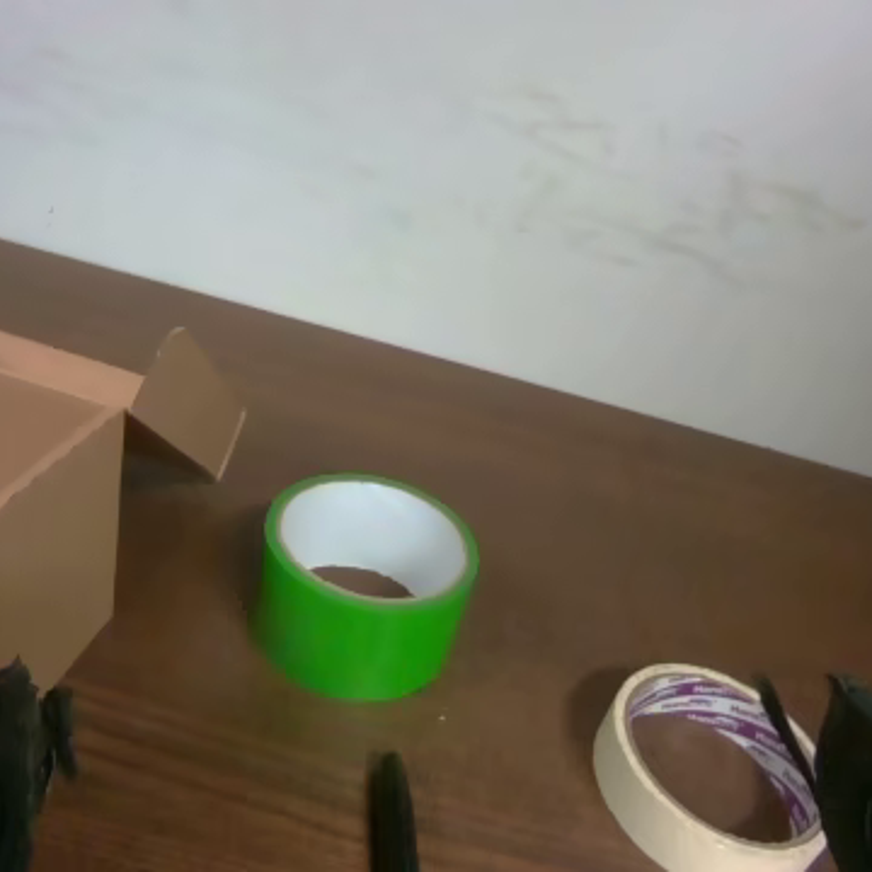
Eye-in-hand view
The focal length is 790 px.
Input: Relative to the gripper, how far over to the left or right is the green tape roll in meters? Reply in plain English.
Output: The off-center distance of the green tape roll from the gripper centerline is 0.03 metres to the left.
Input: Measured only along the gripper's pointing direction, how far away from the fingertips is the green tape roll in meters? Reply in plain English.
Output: Projected onto the approach axis, the distance from the fingertips to the green tape roll comes to 0.16 metres.
